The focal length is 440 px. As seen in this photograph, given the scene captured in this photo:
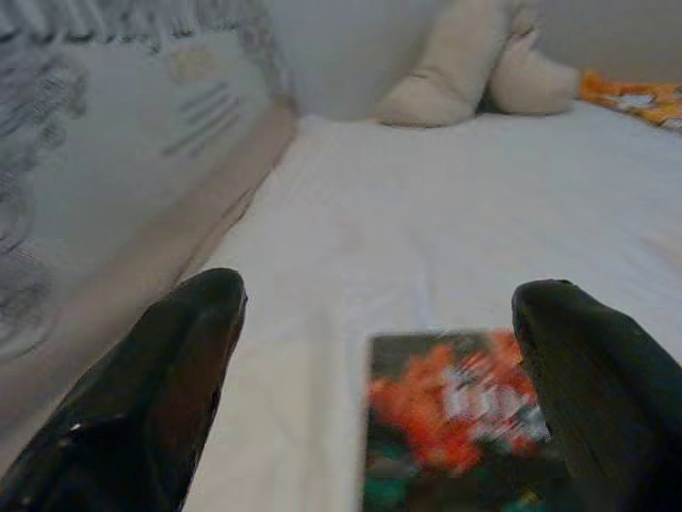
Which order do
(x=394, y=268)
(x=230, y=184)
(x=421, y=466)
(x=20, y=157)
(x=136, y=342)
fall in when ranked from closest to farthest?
(x=136, y=342), (x=421, y=466), (x=20, y=157), (x=394, y=268), (x=230, y=184)

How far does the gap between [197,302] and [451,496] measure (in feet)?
0.669

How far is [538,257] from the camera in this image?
0.468 metres

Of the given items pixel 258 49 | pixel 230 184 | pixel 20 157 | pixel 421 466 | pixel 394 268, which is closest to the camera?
pixel 421 466

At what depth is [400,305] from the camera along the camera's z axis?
1.335 ft

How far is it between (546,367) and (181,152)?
59.4 cm

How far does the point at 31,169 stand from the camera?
0.338 metres

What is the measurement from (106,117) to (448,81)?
831 mm

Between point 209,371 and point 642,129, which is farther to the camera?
point 642,129

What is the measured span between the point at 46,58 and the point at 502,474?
1.535 feet

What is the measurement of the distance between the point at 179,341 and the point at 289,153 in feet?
2.872

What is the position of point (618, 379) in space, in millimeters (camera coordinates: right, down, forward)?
(41, 18, 64)

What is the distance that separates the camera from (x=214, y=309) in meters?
0.083

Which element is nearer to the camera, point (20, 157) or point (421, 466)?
point (421, 466)

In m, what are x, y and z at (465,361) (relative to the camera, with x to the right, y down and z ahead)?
(0.087, 0.073, 0.307)

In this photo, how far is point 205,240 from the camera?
56.9 centimetres

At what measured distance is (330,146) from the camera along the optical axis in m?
0.922

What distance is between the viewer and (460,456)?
0.799 feet

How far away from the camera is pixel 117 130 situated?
0.455 meters

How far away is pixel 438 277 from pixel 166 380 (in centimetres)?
40.6

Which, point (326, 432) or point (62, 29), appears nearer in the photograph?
point (326, 432)

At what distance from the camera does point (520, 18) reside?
0.989 meters

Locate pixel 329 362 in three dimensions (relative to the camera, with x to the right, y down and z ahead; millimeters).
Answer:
(-10, 81, 340)
